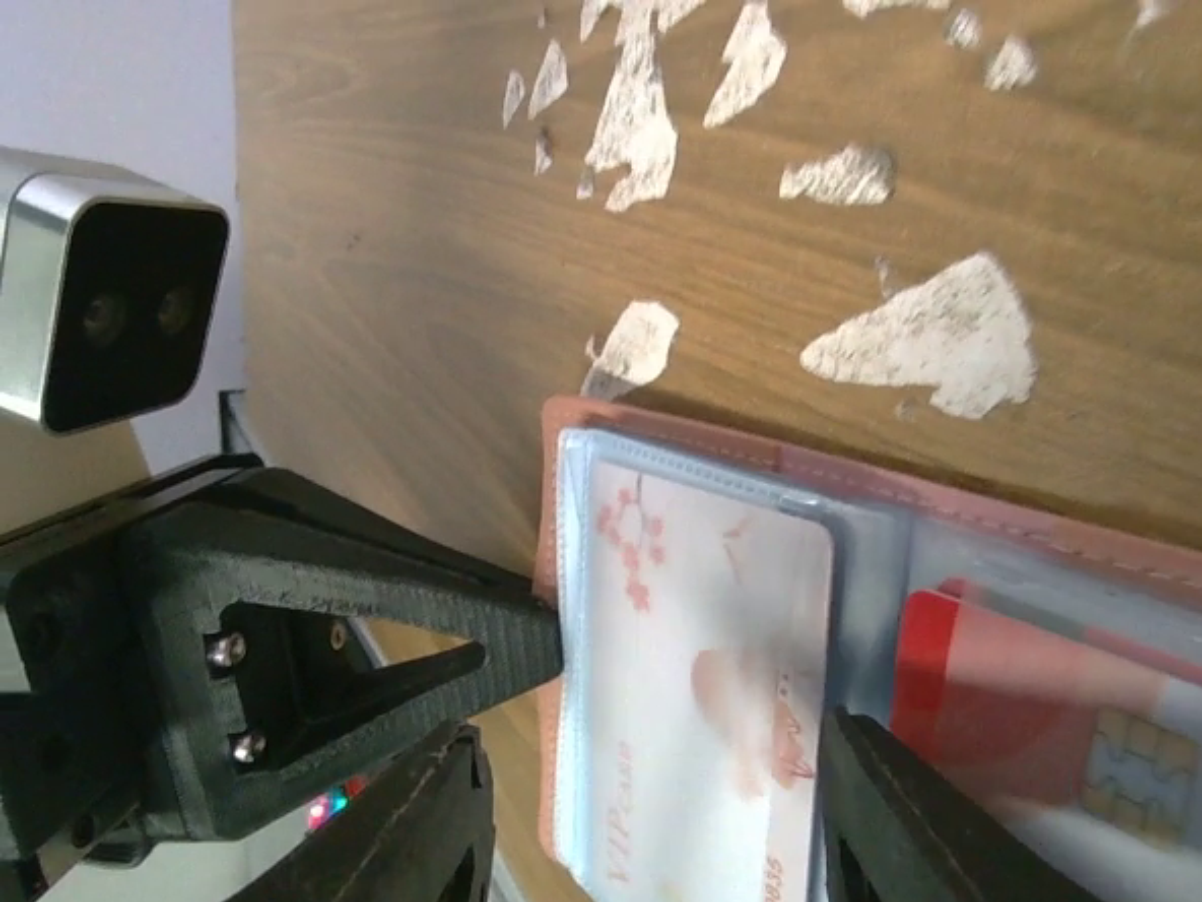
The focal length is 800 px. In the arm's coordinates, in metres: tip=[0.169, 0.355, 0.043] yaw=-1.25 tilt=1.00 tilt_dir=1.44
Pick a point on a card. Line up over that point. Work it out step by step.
Card: at (705, 600)
Spot straight below the gripper: (785, 724)
Gap right in the image ≈ -0.015 m
Gap up in the image ≈ 0.015 m
Image right, in the arm's axes = (cos(yaw), sin(yaw)) = (cos(-1.25), sin(-1.25)) = (0.315, -0.949)
Image up, in the arm's axes = (-sin(yaw), cos(yaw)) = (0.949, 0.315)
Move = gap right × image right + gap up × image up = -0.015 × (0.315, -0.949) + 0.015 × (0.949, 0.315) = (0.010, 0.019) m
New position = tip + move = (0.169, 0.355) + (0.010, 0.019) = (0.179, 0.374) m
Length of the move = √(0.010² + 0.019²) = 0.021 m
Lined up before the move (within 0.02 m)? 0.021 ≥ 0.02, so no
